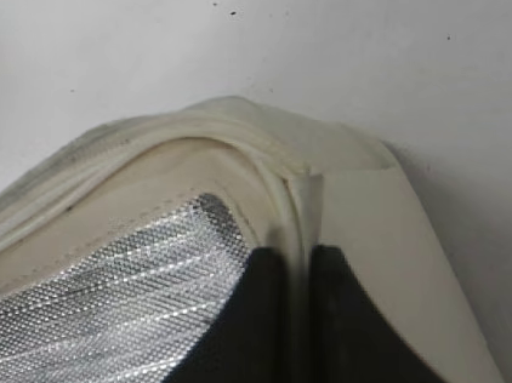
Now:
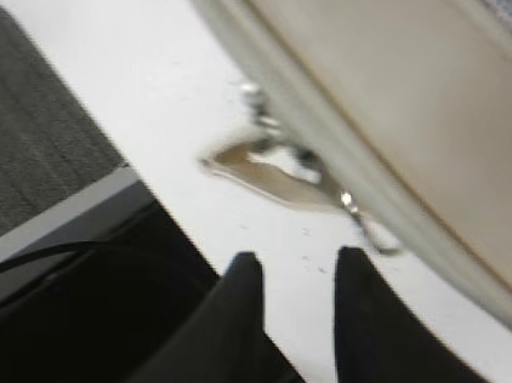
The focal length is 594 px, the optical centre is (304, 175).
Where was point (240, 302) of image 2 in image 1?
on the gripper
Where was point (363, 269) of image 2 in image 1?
on the gripper
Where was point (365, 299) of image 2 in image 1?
on the gripper
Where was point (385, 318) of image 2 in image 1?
on the gripper
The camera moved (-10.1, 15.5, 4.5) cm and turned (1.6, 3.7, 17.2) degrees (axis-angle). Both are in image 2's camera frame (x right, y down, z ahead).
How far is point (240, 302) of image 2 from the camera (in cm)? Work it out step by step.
Match in image 1: it moves with the camera, so can't triangulate
Estimated depth ≈ 9.6 cm
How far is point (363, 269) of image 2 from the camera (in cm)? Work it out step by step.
Match in image 1: it moves with the camera, so can't triangulate
Estimated depth ≈ 10.8 cm
